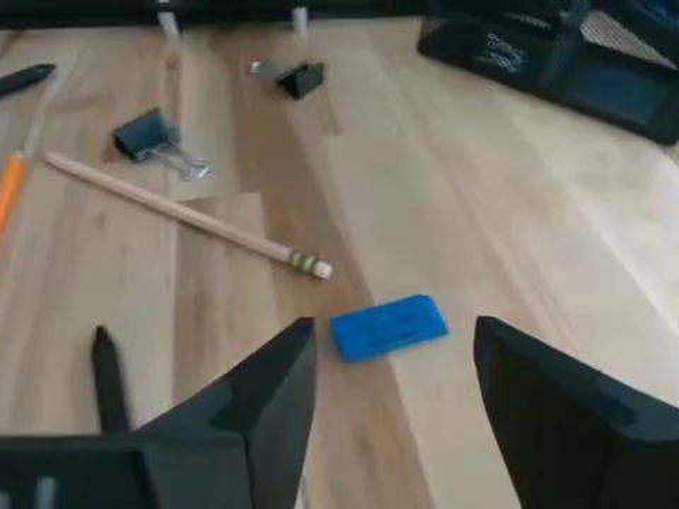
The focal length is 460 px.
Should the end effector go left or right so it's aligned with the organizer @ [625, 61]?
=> Right.
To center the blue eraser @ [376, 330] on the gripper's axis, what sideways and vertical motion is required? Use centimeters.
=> Left by 0.4 centimeters, down by 4.2 centimeters.
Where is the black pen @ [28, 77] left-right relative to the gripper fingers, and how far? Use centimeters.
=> Left by 23.2 centimeters.
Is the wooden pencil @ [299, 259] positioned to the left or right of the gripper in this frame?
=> Left.
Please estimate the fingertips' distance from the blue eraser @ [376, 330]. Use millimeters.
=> 86 millimeters.
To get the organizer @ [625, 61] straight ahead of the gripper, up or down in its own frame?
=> Up.
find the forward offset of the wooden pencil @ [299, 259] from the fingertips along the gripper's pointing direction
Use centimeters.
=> 10.6 centimeters.
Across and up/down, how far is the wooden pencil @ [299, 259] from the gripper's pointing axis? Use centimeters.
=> Left by 3.9 centimeters, down by 2.2 centimeters.
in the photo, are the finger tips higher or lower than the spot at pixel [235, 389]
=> Higher.
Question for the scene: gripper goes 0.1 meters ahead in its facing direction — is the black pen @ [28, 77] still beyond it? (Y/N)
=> Y.
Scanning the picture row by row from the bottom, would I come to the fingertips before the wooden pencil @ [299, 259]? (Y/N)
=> Y.
